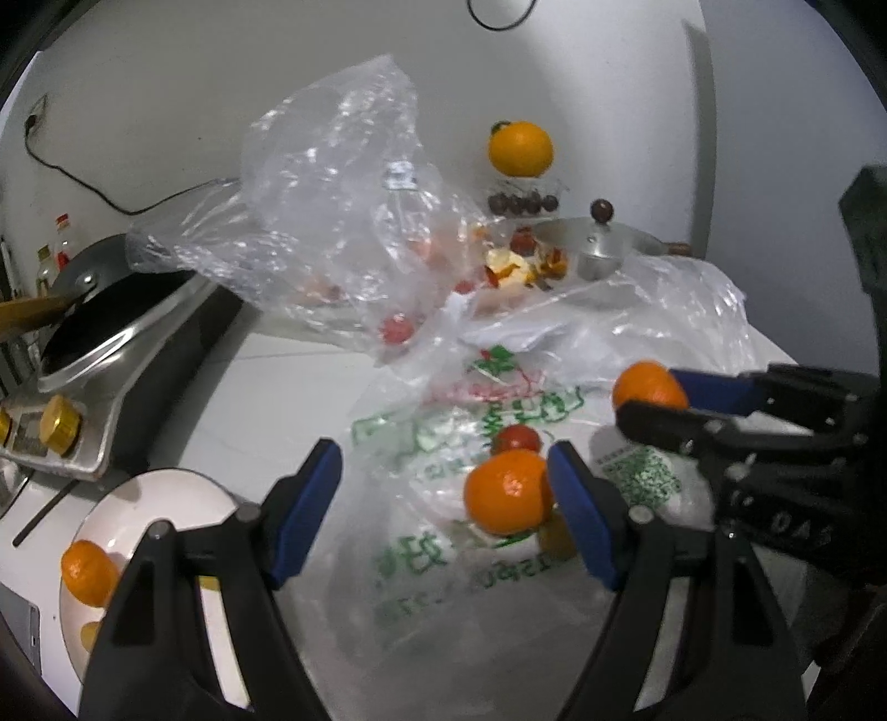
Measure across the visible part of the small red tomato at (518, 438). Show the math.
Real size ≈ 2.6 cm
Edge pixels: (493, 439), (540, 438)
Apparent size = sqrt((540 - 493)^2 + (439 - 438)^2) = 47 px
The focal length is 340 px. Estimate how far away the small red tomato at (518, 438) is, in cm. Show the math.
Depth = focal length * real size / apparent size = 340 * 2.6 / 47 = 18.8 cm
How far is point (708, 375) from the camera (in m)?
0.12
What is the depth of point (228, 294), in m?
0.34
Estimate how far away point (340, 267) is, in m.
0.28
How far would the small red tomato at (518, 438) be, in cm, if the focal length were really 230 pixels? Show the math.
Depth = focal length * real size / apparent size = 230 * 2.6 / 47 = 12.7 cm
